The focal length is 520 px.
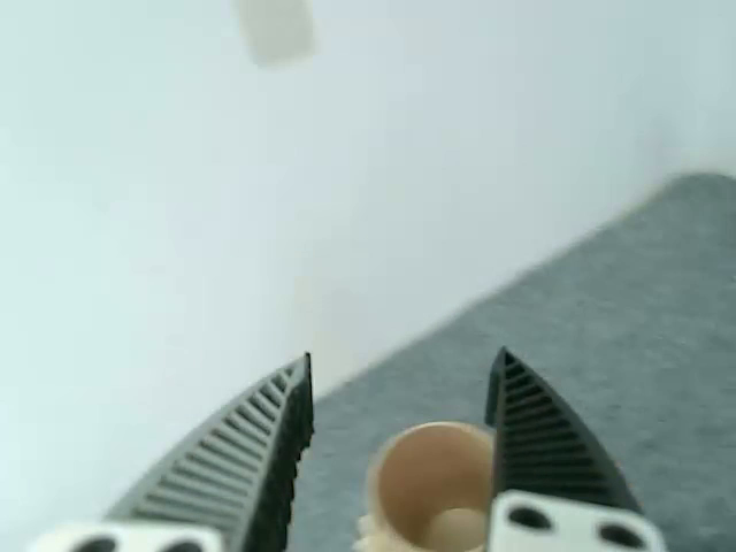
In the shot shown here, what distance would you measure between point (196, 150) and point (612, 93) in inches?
17.89

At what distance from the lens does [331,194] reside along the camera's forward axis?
0.492 m

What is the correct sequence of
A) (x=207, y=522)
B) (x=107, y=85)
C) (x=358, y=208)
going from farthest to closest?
1. (x=358, y=208)
2. (x=107, y=85)
3. (x=207, y=522)

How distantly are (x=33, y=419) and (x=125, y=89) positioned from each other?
0.322 metres

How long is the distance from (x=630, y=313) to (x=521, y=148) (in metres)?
0.205

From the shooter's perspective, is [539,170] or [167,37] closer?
[167,37]

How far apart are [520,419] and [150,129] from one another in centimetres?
38.9

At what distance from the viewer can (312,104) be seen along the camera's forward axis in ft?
1.457

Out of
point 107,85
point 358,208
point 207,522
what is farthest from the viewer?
point 358,208

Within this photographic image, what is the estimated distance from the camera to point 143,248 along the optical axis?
0.449m

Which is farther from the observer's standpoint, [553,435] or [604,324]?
[604,324]

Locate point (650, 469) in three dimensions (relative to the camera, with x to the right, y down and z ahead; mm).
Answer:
(227, 153, 414)

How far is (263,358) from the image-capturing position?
0.556m

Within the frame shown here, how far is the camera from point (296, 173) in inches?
18.45

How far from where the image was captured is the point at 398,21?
1.476ft

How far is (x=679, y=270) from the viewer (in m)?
0.571

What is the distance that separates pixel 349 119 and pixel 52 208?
0.824 feet

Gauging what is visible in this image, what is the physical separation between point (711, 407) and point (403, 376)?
0.898 feet

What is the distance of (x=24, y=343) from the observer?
44.7 centimetres

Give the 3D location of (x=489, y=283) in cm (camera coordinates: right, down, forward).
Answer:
(14.9, 0.8, 61.7)

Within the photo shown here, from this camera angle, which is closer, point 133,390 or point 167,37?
point 167,37

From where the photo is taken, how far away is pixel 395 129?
19.09 inches

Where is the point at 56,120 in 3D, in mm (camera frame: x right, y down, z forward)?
(-221, -112, 375)
